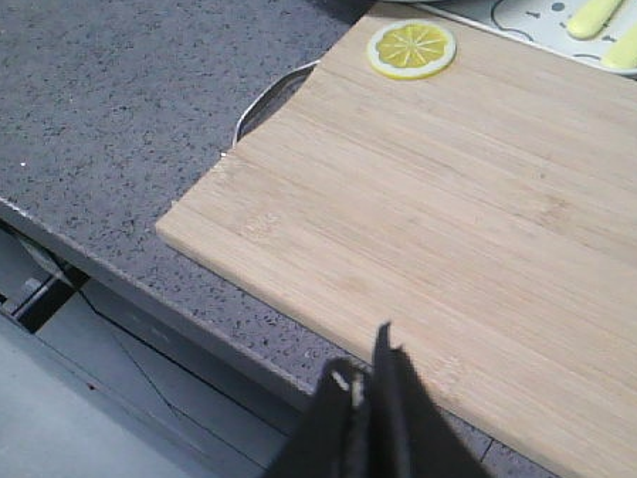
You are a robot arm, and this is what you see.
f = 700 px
**I want to know how far point (467, 355) is from the camera. Measure in inches. Leave out the unit.**
13.0

**Estimate the distance between the camera and point (170, 185). Measure in inches. Leave out the unit.**
17.3

**From the camera, how far is point (368, 274) (inches)? Leave out the unit.**
14.3

